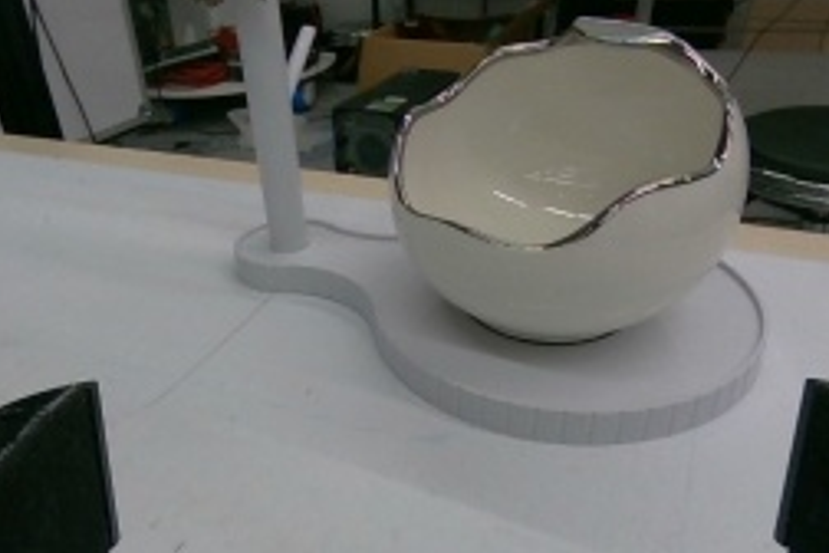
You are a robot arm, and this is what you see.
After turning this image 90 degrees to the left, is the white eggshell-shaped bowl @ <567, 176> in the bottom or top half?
top
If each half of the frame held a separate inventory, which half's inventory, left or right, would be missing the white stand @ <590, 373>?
left
